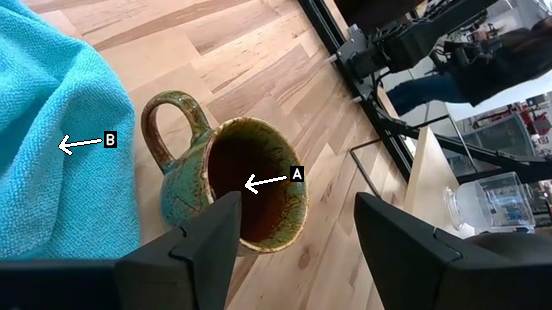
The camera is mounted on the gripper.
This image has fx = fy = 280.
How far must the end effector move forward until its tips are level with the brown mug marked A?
Around 15 cm.
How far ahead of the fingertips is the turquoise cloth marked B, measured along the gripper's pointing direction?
Around 9 cm.
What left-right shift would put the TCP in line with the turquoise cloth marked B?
Left: 17 cm.
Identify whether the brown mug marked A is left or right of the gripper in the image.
Left.
